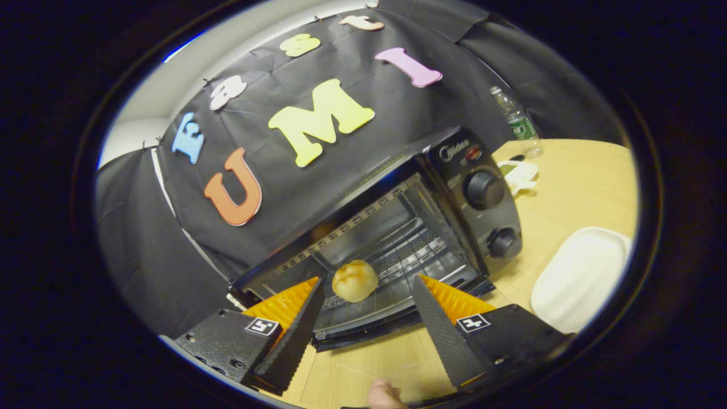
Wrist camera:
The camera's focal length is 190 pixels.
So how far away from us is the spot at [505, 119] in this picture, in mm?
545 mm
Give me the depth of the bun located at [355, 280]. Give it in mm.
258 mm
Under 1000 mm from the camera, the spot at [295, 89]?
Yes
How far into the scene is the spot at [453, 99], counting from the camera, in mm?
559 mm
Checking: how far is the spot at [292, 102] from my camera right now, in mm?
585 mm
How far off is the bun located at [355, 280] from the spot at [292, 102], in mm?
753 mm
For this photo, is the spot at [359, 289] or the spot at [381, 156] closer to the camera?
The spot at [359, 289]
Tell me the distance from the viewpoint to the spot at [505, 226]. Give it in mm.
155 mm
